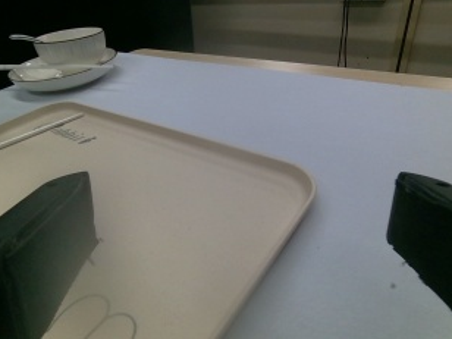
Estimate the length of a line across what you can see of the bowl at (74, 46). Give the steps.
Real size ≈ 10.5 cm
Edge pixels: (34, 46), (104, 46)
Size in pixels = 104 - 34 = 70 px
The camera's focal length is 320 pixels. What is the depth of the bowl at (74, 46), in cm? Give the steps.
Depth = focal length × real size / size in pixels = 320 × 10.5 / 70 = 48.0 cm
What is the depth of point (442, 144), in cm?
27.7
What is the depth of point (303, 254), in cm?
19.8
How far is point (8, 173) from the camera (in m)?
0.31
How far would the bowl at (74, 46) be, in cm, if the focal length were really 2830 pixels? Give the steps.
Depth = focal length × real size / size in pixels = 2830 × 10.5 / 70 = 424.5 cm
